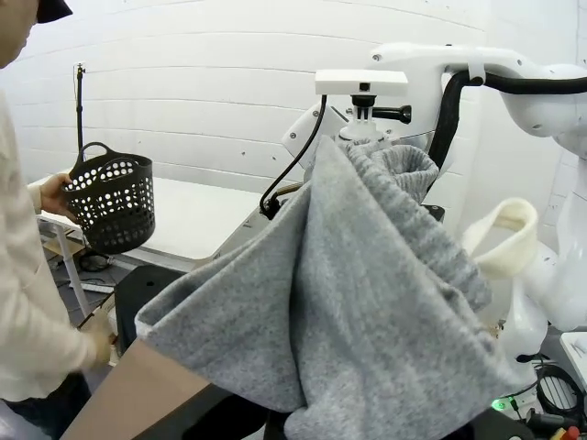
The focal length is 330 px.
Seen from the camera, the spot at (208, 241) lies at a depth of 0.97 m.
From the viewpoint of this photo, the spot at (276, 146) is 1.65 m away.
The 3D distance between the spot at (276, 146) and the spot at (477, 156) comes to 1.02 m.
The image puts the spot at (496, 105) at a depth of 1.33 m.
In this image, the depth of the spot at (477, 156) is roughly 1.45 m.
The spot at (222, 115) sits 1.65 m from the camera.
